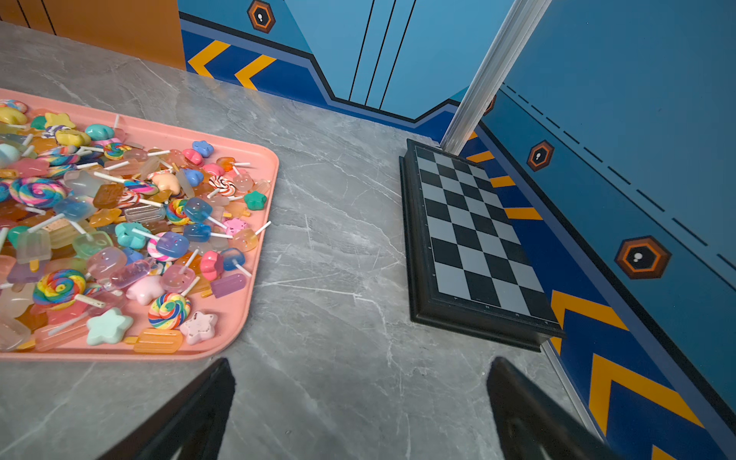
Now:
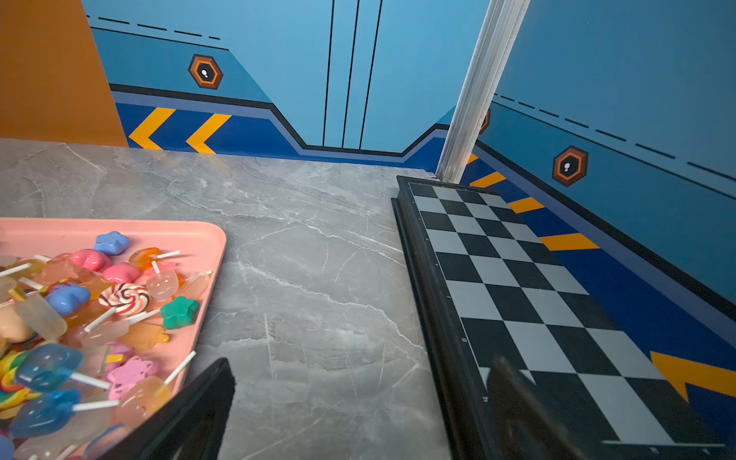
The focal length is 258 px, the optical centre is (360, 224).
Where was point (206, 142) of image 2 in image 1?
[251, 78]
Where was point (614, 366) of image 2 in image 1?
[516, 280]
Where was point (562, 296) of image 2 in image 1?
[502, 241]
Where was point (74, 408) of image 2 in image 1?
[210, 234]
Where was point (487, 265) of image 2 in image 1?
[458, 213]
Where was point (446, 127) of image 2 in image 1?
[457, 103]
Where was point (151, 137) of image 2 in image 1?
[206, 65]
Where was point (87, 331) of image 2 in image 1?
[208, 198]
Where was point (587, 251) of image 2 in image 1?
[534, 221]
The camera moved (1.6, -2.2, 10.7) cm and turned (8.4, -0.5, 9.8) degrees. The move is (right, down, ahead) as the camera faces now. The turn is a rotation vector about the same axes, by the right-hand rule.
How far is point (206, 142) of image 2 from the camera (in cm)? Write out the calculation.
In image 1: (251, 78)
Lens distortion: small, but non-square pixels can throw off triangulation
Depth ~ 45.1 cm
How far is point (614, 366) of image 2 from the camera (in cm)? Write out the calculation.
In image 1: (516, 280)
Lens distortion: small, but non-square pixels can throw off triangulation
Depth ~ 18.2 cm
